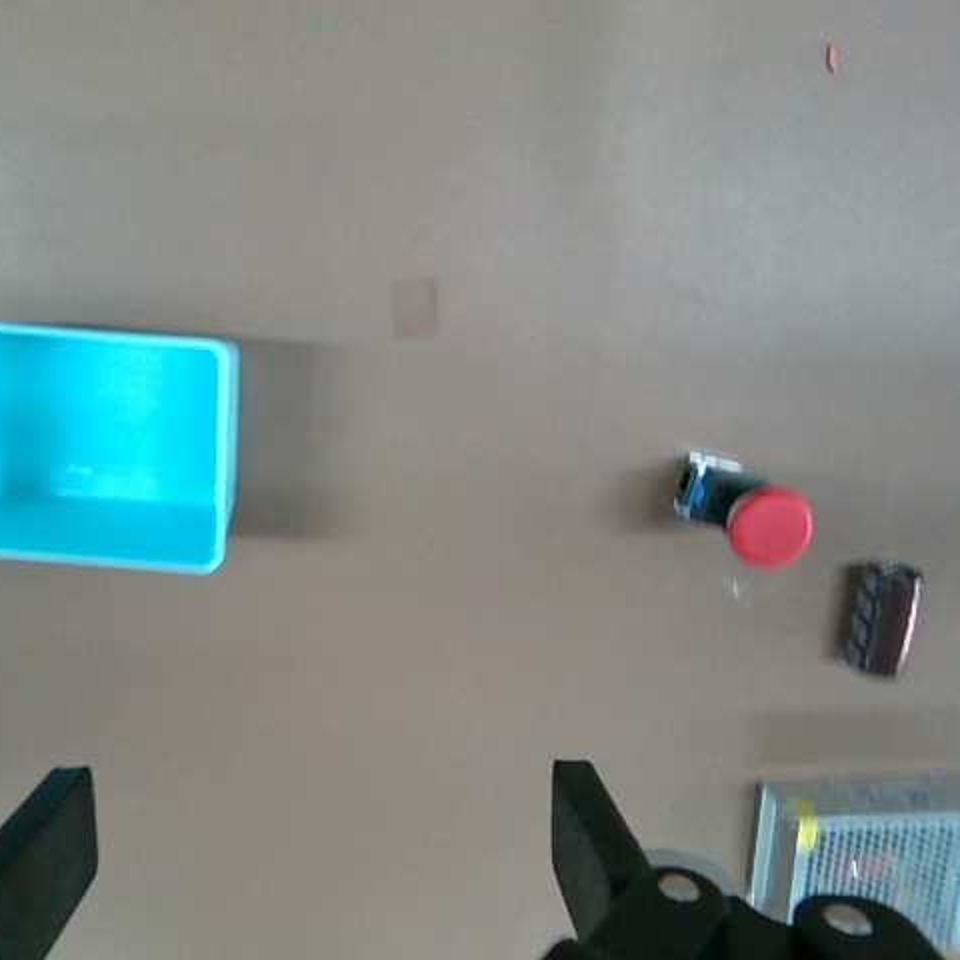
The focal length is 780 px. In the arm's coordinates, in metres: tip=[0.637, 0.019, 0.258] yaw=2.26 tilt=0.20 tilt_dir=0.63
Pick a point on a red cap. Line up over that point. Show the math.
Red cap: at (773, 521)
Where the gripper would land: (362, 459)
Offset right in the picture ≈ 0.192 m
Offset up in the picture ≈ -0.014 m
Picture right, in the arm's axes = (cos(yaw), sin(yaw)) = (cos(2.26), sin(2.26)) = (-0.636, 0.772)
Picture up, in the arm's axes = (-sin(yaw), cos(yaw)) = (-0.772, -0.636)
Move = offset right * picture right + offset up * picture up = 0.192 * (-0.636, 0.772) + (-0.014) * (-0.772, -0.636) = (-0.111, 0.157) m
Target = tip + move = (0.637, 0.019) + (-0.111, 0.157) = (0.526, 0.176) m
Length of the move = sqrt((-0.111)^2 + 0.157^2) = 0.192 m
Already lined up (within 0.02 m)? 0.192 >= 0.02, so no
